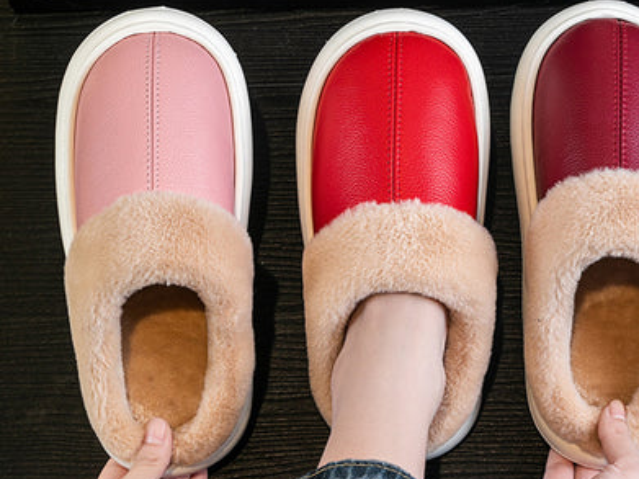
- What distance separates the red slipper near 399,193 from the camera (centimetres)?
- around 86.8cm
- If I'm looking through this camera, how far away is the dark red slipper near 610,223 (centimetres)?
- around 83.8cm
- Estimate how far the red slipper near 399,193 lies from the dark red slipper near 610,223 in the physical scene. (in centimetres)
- around 12.2cm
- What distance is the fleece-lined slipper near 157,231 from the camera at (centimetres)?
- around 84.5cm
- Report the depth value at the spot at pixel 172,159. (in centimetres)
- around 87.5cm
